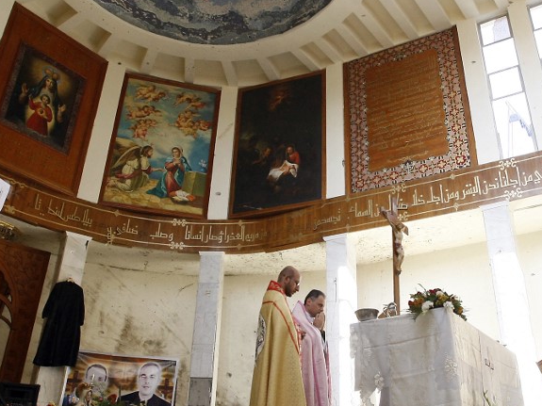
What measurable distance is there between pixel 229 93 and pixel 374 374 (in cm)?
836

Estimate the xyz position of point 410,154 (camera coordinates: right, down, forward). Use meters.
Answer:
(2.31, -0.80, 9.56)

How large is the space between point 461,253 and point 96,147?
22.0ft

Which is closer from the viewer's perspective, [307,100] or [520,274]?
[520,274]

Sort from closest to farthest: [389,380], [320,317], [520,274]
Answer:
[389,380]
[320,317]
[520,274]

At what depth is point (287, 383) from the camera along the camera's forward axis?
4501mm

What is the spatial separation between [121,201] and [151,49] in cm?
303

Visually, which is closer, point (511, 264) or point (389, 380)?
point (389, 380)

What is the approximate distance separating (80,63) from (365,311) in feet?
26.0

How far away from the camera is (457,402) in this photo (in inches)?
162

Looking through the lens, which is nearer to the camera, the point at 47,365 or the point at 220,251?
the point at 47,365

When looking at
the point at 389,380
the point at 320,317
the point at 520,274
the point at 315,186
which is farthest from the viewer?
the point at 315,186

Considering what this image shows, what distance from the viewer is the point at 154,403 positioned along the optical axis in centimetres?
1007

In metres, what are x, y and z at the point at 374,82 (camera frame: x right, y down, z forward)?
(1.92, -2.23, 10.70)

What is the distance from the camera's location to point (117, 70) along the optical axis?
11.5 metres

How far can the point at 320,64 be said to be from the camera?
11.6m

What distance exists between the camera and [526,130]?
8843 mm

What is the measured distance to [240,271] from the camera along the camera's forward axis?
11.2 meters

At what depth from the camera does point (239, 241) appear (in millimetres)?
10404

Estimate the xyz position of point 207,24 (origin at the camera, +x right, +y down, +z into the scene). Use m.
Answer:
(-1.18, -3.37, 11.15)

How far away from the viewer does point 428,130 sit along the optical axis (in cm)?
958

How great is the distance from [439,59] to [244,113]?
12.8 feet

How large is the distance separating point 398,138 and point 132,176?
4775 mm
